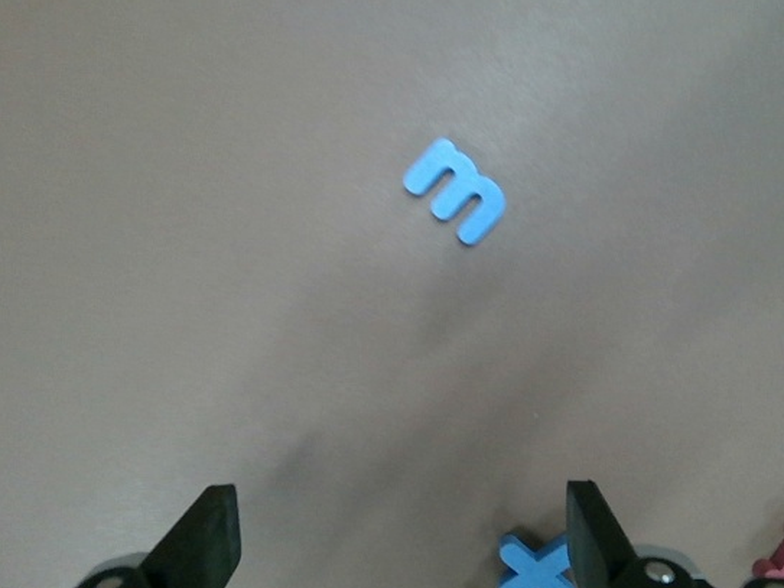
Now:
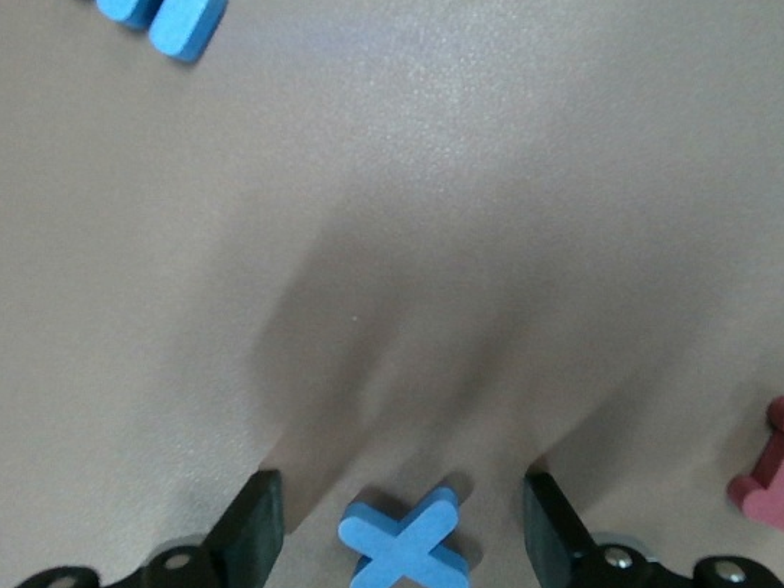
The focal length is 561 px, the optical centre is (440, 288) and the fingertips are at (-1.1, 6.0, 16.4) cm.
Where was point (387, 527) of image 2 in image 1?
[531, 554]
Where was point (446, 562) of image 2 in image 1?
[566, 584]
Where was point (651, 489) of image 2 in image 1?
[702, 557]
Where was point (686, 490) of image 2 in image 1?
[725, 563]
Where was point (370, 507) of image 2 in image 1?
[518, 540]
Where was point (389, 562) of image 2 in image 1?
[528, 578]
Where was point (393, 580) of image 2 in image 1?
out of view
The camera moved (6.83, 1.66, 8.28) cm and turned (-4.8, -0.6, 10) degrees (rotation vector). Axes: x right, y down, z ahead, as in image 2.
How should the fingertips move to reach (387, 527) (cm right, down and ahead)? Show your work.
Match in image 1: (531, 554)
Lens distortion: small
Corrected for the turn = (531, 554) rotated by (4.8, 0.6, -10) degrees = (573, 480)
Parallax in x = 573 - 387 = 186 px
Pixels from centre = 573 - 440 = 133 px
Depth = (focal length * move right - pixels from centre * move ahead) / parallax = (561 * 6.83 - 133 * 8.28) / 186 = (3831.63 - 1101.24) / 186 = 2730.39 / 186 = 14.7 cm
Right of the camera = (x - centre x) * depth / focal length = (387 - 440) * 14.7 / 561 = -1.4 cm
Down from the camera = (y - centre y) * depth / focal length = (527 - 288) * 14.7 / 561 = 6.3 cm
Offset = (right, down, depth) - fingertips = (-1.4, 6.3, 14.7) - (-1.1, 6.0, 16.4) = (-0.3, 0.3, -1.7) cm
Is that point where the fingertips would close? yes
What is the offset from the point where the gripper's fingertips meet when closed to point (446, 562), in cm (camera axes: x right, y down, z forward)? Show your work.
Match in image 1: (566, 584)
Lens distortion: small
Corrected for the turn = (566, 584) rotated by (4.8, 0.6, -10) degrees = (611, 502)
Parallax in x = 611 - 446 = 165 px
Pixels from centre = 611 - 440 = 171 px
Depth = (focal length * move right - pixels from centre * move ahead) / parallax = (561 * 6.83 - 171 * 8.28) / 165 = (3831.63 - 1415.88) / 165 = 2415.75 / 165 = 14.6 cm
Right of the camera = (x - centre x) * depth / focal length = (446 - 440) * 14.6 / 561 = 0.2 cm
Down from the camera = (y - centre y) * depth / focal length = (562 - 288) * 14.6 / 561 = 7.1 cm
Offset = (right, down, depth) - fingertips = (0.2, 7.1, 14.6) - (-1.1, 6.0, 16.4) = (1.3, 1.1, -1.8) cm
Is that point where the fingertips would close? maybe
